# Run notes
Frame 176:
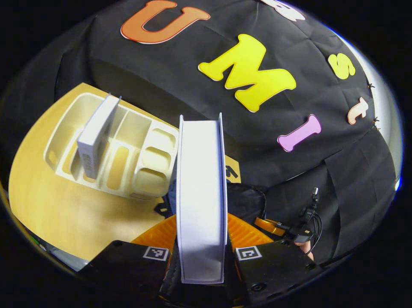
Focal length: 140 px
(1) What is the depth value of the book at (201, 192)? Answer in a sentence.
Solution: The distance between the lens and the book at (201, 192) is 105 mm.
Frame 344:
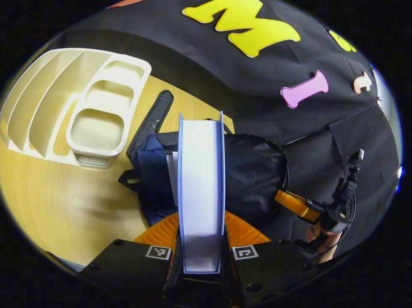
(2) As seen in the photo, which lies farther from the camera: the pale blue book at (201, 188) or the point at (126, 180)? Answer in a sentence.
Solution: Given the pale blue book at (201, 188) and the point at (126, 180), the farther one from the lens is the point at (126, 180).
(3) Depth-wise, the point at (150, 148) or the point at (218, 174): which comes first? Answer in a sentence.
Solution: Between the point at (150, 148) and the point at (218, 174), the one more in the foreground is the point at (218, 174).
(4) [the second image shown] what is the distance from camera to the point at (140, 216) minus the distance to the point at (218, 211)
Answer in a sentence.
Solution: The depth of the point at (140, 216) exceeds that of the point at (218, 211) by 188 mm.
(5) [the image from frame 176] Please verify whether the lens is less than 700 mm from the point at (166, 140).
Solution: Yes.
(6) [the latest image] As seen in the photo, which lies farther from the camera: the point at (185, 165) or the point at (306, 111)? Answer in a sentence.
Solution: Of the point at (185, 165) and the point at (306, 111), the camera is farther from the point at (306, 111).
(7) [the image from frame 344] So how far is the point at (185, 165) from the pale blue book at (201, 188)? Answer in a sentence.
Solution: The actual distance between the point at (185, 165) and the pale blue book at (201, 188) is close to 24 mm.
